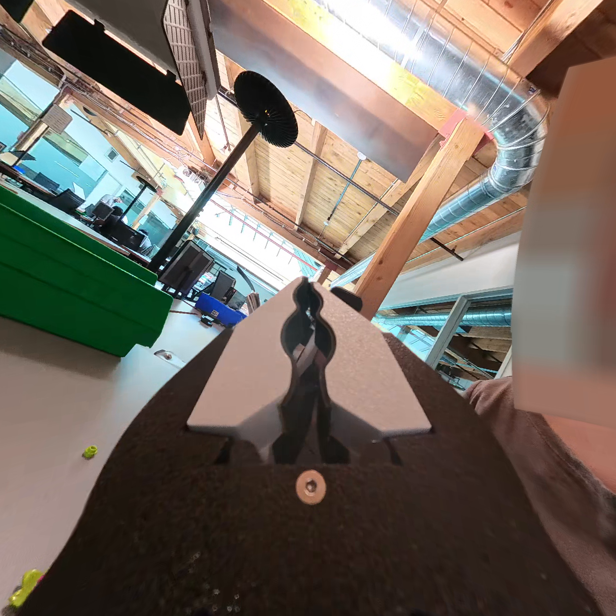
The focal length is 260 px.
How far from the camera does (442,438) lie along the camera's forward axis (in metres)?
0.062

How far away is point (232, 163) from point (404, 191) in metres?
2.491

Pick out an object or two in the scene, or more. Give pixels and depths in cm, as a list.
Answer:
- green bin [66,283]: 28.6 cm
- grey table [50,400]: 20.6 cm

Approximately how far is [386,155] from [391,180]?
5.900ft

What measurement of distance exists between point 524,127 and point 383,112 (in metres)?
0.943

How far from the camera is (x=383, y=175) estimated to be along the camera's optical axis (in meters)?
3.552

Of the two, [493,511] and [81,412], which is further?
[81,412]

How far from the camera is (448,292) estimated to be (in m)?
3.310

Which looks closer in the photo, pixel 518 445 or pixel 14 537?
pixel 14 537

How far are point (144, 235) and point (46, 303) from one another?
4.914 metres

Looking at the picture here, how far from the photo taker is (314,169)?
4.095 meters

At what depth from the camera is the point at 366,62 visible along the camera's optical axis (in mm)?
1864

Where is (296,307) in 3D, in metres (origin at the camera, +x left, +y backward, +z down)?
(0.005, -0.108, 0.000)

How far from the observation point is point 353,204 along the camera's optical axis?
4587mm

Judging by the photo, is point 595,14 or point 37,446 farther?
point 595,14

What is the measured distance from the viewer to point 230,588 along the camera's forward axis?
0.126ft

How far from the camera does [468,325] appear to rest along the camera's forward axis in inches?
151.47

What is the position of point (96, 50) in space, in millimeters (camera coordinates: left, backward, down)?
(335, -409, -408)
